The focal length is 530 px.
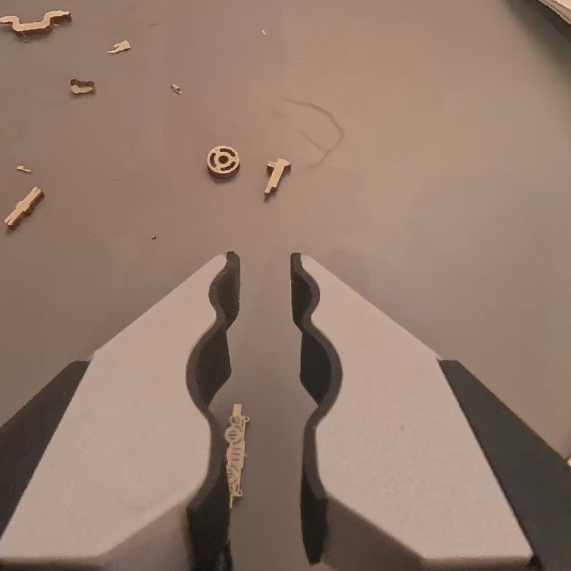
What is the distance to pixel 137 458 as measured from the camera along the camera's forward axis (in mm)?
74

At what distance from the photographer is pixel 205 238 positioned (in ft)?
0.66

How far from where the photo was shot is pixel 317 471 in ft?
0.24

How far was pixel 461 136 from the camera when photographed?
219 millimetres

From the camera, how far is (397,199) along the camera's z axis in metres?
0.21

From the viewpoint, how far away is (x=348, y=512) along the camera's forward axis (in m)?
0.07

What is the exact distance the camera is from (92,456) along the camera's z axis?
74 mm

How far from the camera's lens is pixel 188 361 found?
92 millimetres
